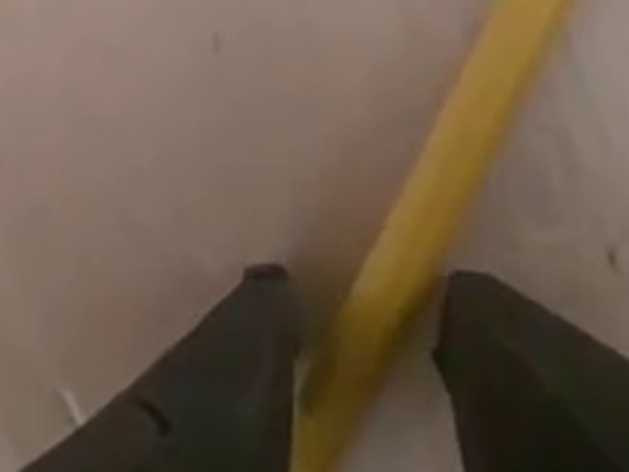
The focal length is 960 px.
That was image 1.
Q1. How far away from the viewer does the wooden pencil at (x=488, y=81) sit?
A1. ~88 mm

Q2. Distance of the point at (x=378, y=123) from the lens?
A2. ~89 mm

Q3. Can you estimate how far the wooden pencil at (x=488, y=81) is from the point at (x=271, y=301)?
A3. ~28 mm

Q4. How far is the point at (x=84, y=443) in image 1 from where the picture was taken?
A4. ~67 mm

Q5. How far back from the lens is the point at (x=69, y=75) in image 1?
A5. ~88 mm

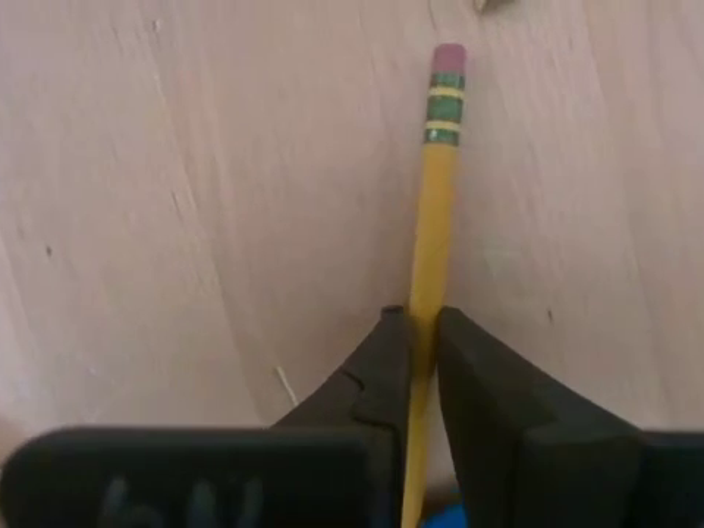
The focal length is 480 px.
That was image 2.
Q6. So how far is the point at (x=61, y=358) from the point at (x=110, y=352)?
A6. ~10 mm

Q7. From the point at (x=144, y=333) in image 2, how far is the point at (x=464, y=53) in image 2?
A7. ~80 mm

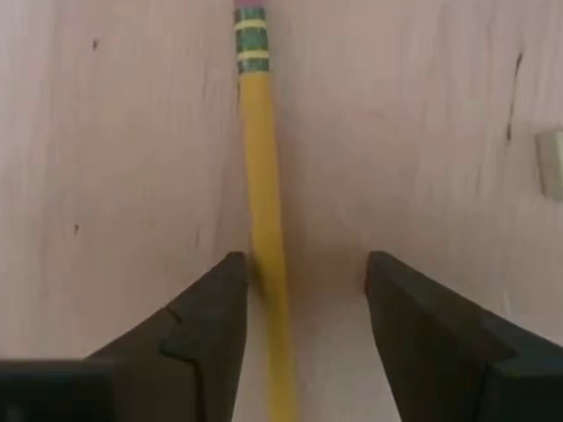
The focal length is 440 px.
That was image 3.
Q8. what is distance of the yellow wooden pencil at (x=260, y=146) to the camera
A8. ~100 mm

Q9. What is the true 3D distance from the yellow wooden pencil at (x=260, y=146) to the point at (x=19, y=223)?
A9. ~66 mm

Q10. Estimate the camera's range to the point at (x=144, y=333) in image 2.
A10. ~96 mm

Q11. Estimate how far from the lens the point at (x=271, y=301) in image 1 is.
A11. ~91 mm

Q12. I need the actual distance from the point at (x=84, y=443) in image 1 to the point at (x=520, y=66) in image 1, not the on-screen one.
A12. ~50 mm

